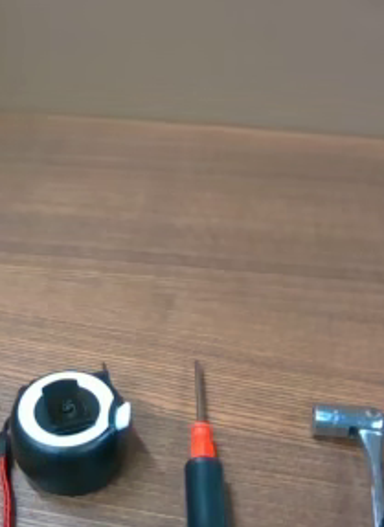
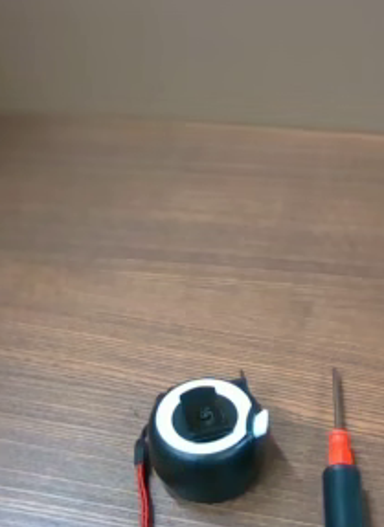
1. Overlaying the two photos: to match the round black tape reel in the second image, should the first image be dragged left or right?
right
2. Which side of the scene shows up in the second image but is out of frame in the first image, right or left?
left
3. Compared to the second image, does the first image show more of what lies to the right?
yes
